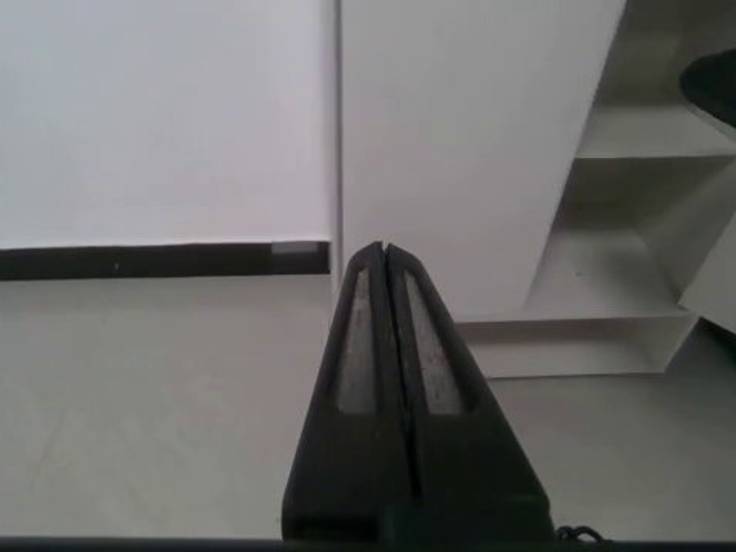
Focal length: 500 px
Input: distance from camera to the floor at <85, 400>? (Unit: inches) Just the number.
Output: 29.5
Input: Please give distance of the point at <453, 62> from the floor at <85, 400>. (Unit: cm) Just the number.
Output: 70.8
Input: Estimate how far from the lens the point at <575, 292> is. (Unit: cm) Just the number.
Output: 77.3
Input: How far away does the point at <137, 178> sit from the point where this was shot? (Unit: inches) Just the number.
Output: 32.2
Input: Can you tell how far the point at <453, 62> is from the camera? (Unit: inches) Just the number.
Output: 18.9
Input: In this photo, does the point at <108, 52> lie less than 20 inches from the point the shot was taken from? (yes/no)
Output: no
